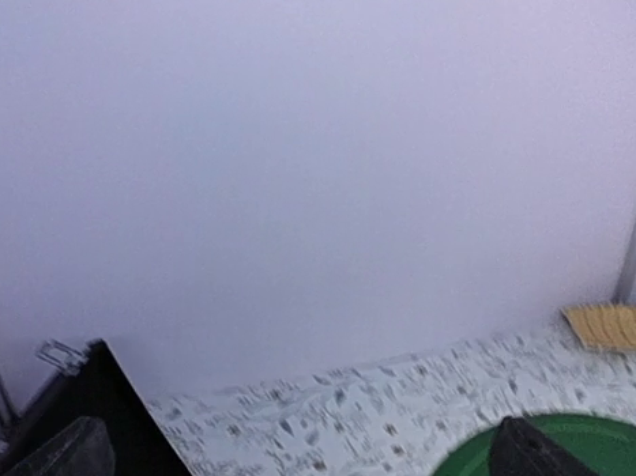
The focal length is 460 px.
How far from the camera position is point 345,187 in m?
0.592

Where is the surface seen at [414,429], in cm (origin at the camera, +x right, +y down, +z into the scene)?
(13.6, 26.7, 60.2)

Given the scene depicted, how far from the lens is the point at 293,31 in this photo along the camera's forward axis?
49.2cm

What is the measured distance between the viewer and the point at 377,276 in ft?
2.184

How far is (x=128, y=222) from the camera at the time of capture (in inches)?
20.53

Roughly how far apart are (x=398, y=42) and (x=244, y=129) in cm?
21.9

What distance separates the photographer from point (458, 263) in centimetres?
70.5

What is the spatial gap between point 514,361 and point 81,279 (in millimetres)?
686

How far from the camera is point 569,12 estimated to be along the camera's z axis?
591mm

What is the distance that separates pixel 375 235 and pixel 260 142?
0.684 ft

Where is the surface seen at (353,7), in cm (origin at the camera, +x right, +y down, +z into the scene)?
(4.4, -27.1, 50.0)

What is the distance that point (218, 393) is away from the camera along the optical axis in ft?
2.131

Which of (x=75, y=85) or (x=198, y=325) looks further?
(x=198, y=325)

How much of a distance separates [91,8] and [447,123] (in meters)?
0.466

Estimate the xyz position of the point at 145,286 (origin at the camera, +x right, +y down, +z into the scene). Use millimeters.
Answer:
(-219, 63, 560)

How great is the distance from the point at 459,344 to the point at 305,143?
18.33 inches

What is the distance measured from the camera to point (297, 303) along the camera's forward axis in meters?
0.641

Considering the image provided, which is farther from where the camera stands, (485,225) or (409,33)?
(485,225)

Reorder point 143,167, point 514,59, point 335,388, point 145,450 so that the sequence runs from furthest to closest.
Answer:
1. point 335,388
2. point 514,59
3. point 143,167
4. point 145,450

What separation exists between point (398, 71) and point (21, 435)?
0.555 meters

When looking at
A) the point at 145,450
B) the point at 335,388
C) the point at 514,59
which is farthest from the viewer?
the point at 335,388

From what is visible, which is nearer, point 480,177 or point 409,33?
point 409,33

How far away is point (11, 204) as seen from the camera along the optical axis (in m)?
0.464
